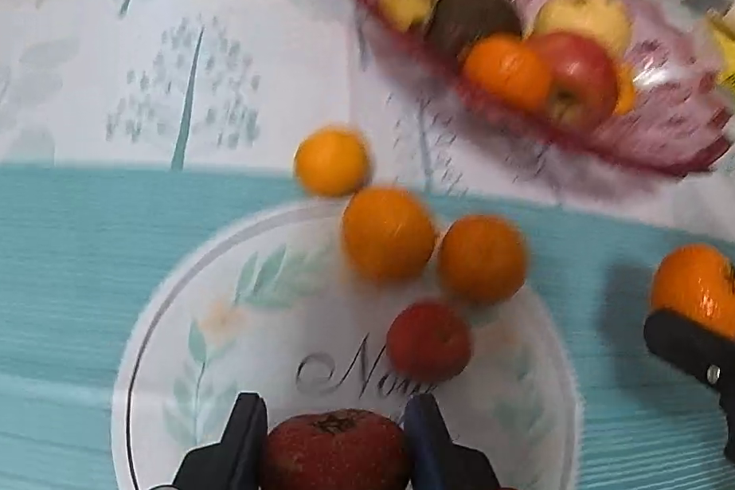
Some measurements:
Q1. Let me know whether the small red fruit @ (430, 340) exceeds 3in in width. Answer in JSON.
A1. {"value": false}

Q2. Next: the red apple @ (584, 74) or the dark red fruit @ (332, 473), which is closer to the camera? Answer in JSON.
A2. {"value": "dark red fruit"}

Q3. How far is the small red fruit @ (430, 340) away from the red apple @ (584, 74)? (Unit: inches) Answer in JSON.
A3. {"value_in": 7}

